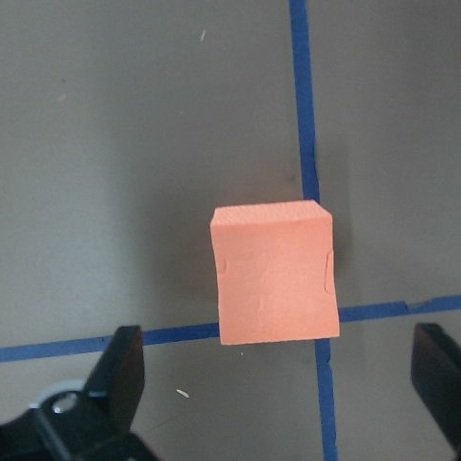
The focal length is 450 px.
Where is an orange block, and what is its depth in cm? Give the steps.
Position in the image: (271, 247)
Endpoints: (217, 276), (332, 268)
Size in the image = √((332 − 217)² + (276 − 268)²) = 115 px
Real size ≈ 5.8 cm
Distance from the camera = focal length × real size / size in the image = 450 × 5.8 / 115 = 22.7 cm
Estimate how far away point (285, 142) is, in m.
0.270
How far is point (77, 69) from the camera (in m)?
0.261
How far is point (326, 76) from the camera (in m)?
0.264
